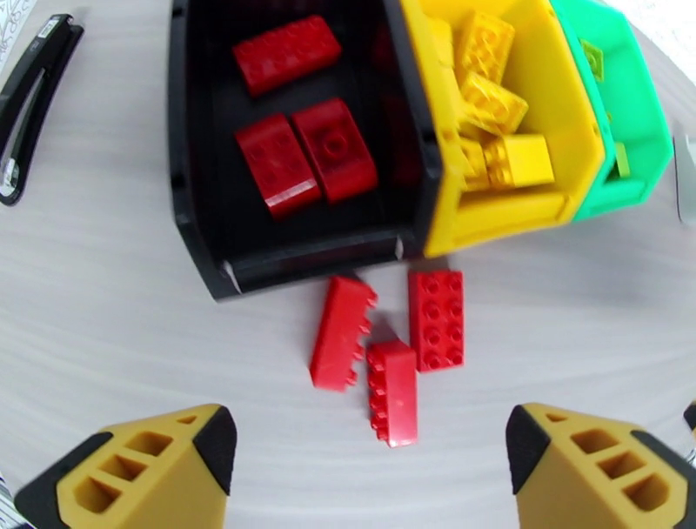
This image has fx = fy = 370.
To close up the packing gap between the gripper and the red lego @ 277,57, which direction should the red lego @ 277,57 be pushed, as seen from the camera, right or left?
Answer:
Right
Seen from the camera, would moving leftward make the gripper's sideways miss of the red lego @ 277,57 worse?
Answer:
No
